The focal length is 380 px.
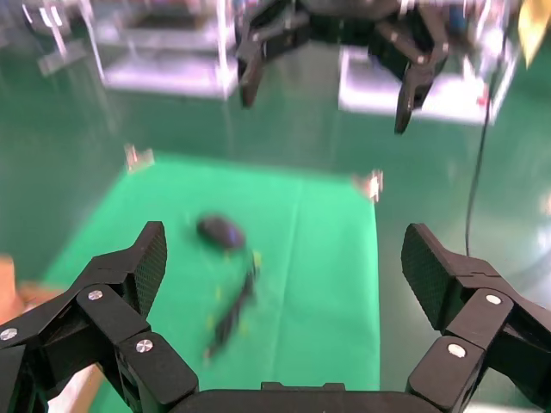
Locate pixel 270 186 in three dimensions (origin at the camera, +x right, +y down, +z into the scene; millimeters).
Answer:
(-10, -40, 750)

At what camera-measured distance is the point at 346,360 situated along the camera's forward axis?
0.51m

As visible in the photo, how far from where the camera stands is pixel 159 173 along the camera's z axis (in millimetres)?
766

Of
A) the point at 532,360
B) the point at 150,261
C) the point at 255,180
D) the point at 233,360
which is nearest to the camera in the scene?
the point at 532,360

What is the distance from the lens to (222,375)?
1.623 ft

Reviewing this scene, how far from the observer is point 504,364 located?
0.10 meters

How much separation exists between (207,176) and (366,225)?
0.33 m

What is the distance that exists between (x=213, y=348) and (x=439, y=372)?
48.5 centimetres

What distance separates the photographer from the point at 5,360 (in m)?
0.08

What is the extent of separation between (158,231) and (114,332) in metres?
0.06

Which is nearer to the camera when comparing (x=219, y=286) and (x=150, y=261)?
(x=150, y=261)

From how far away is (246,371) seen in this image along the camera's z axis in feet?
1.64

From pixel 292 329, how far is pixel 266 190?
29.2 centimetres

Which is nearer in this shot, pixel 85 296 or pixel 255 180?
pixel 85 296

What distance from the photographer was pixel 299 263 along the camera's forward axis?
0.62 metres

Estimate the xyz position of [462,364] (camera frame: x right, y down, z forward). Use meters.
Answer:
(0.041, 0.035, 0.082)

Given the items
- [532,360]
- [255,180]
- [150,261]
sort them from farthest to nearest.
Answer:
[255,180] → [150,261] → [532,360]

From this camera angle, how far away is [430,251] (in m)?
0.14

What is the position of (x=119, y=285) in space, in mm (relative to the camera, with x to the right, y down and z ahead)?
(-48, 24, 112)

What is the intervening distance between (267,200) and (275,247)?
0.369ft

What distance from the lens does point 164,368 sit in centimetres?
7.9
